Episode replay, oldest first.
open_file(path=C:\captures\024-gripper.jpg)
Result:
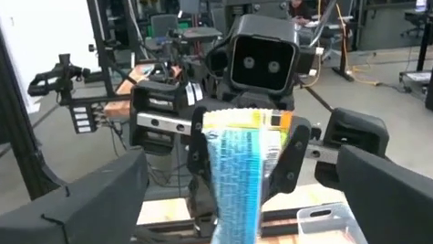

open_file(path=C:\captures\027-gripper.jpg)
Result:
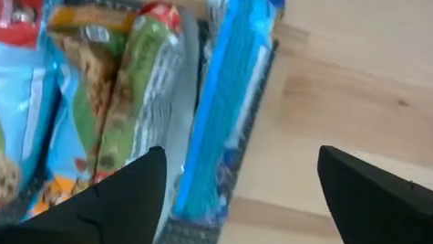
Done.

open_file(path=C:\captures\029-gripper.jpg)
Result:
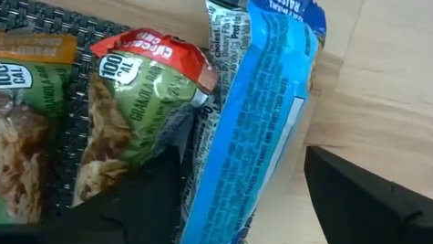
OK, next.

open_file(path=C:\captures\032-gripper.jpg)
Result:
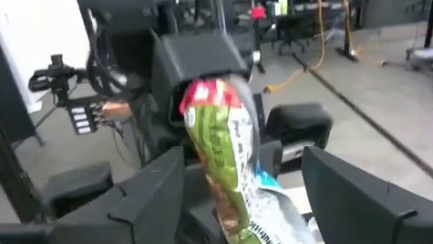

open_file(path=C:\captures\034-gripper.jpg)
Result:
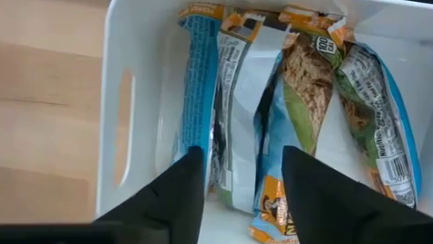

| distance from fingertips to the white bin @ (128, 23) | 0.073 metres |
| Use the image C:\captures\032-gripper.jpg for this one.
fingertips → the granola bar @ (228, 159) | 0.014 metres |
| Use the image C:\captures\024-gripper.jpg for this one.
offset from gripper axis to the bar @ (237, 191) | Left by 0.003 metres, down by 0.022 metres |
